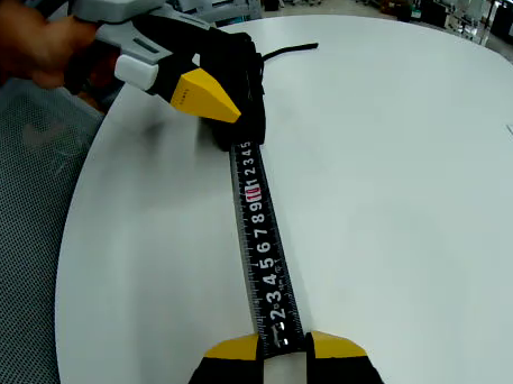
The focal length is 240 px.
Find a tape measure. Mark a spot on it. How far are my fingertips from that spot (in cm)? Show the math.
Where the fingertips would meet: pixel (294, 331), depth ≈ 12.5 cm
Tape measure: pixel (275, 312), depth ≈ 11.5 cm
Ahead = object depth − fingertip depth = 11.5 − 12.5 = -1.0 cm
Right of the fingertips ≈ -1.0 cm
Down from the fingertips ≈ -1.6 cm
Distance = √(ahead² + right² + down²) = √((-1.0)² + (-1.0)² + (-1.6)²) = 2.1 cm
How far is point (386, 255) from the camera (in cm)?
14.4
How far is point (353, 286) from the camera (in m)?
0.137
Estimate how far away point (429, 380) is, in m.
0.104
